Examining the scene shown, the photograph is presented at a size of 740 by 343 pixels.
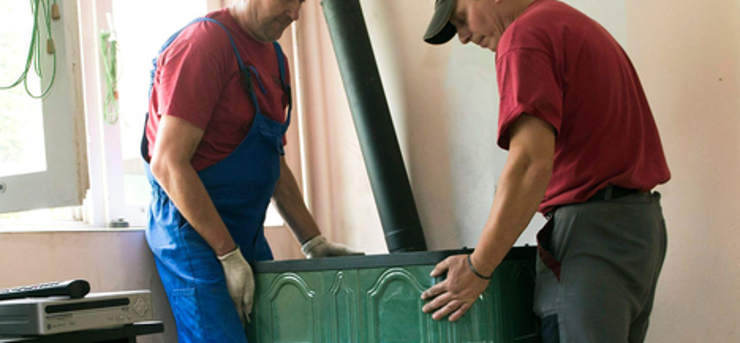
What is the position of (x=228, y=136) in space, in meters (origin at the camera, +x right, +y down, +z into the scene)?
(-0.39, -0.10, 2.29)

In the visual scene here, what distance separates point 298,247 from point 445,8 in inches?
53.2

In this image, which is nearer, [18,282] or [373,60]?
[18,282]

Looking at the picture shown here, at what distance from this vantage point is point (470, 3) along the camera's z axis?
2.07 meters

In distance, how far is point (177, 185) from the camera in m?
2.12

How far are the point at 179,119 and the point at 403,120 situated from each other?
40.9 inches

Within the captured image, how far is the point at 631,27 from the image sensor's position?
2426mm

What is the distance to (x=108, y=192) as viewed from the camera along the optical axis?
2.60 m

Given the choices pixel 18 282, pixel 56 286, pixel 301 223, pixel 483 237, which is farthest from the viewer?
pixel 301 223

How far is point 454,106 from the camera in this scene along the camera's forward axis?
2827 mm

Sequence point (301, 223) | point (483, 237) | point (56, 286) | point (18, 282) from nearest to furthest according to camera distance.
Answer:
point (56, 286) → point (483, 237) → point (18, 282) → point (301, 223)

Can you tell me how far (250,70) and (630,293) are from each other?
3.94ft

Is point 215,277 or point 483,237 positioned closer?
point 483,237

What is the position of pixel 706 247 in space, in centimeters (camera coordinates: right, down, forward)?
(96, 22, 228)

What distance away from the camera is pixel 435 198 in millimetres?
2881

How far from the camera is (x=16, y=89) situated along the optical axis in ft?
6.79

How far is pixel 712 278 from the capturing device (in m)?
2.27

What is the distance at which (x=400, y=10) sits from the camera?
2.97 meters

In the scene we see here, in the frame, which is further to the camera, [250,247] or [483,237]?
[250,247]

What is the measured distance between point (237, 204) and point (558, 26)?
102cm

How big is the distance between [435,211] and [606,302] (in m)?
1.16

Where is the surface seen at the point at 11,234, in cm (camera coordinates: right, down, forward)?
(-94, 17, 217)

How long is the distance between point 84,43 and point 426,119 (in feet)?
3.80
